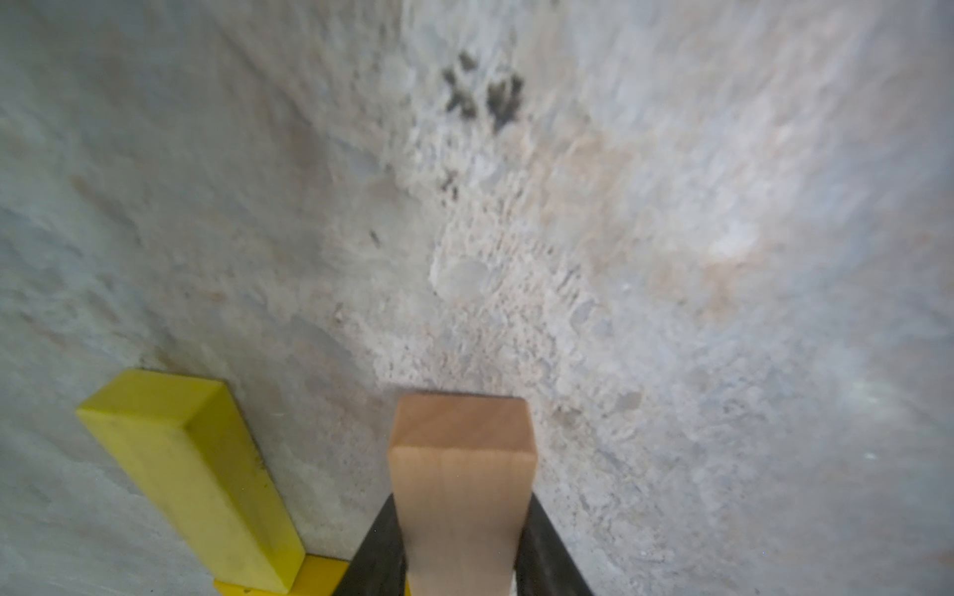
In the wrist camera image, pointing straight at the yellow block at (x=167, y=423) requires the gripper to move up.
Relative to the camera, the yellow block at (x=167, y=423) sits at a depth of 3 inches.
